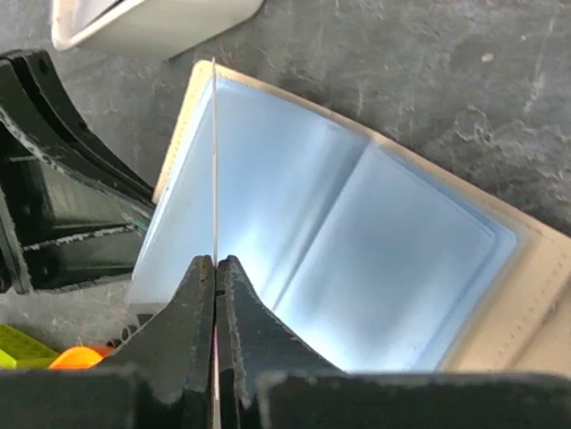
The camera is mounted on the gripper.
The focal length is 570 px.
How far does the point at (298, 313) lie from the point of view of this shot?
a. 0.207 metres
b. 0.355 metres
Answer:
a
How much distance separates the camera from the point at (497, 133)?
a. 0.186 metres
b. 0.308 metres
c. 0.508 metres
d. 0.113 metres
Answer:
a
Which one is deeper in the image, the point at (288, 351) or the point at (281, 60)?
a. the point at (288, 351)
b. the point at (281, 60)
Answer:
b
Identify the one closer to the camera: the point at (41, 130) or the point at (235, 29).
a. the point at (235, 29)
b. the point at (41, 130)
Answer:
b
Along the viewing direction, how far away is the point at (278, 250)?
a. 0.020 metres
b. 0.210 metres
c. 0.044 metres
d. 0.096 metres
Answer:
b
